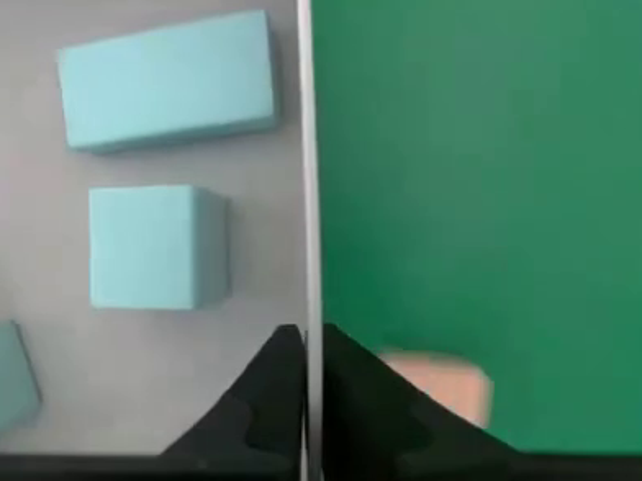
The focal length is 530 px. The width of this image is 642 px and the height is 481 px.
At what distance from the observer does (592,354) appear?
0.568 feet

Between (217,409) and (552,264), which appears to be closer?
(217,409)

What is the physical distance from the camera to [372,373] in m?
0.08

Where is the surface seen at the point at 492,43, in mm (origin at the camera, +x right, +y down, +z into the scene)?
(52, -61, 173)

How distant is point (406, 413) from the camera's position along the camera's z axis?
68 mm

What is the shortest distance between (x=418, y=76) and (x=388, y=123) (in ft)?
0.06

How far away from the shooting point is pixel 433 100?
174 millimetres

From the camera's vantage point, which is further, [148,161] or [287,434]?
[148,161]

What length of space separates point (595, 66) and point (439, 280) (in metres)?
0.08

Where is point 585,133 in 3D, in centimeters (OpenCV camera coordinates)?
(7.9, -3.2, 17.3)

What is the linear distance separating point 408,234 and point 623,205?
64 mm

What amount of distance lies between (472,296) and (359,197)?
4.7 centimetres

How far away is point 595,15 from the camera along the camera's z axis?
173 millimetres

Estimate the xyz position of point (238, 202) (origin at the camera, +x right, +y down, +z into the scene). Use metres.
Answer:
(-0.025, -0.012, 0.157)

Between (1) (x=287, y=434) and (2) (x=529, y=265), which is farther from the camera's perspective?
(2) (x=529, y=265)

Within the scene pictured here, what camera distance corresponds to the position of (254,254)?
157 mm

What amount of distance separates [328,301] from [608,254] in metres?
0.09

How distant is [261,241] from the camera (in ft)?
0.52

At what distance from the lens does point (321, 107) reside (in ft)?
0.57

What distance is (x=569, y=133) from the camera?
0.568 feet

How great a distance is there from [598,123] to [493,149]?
0.102 ft
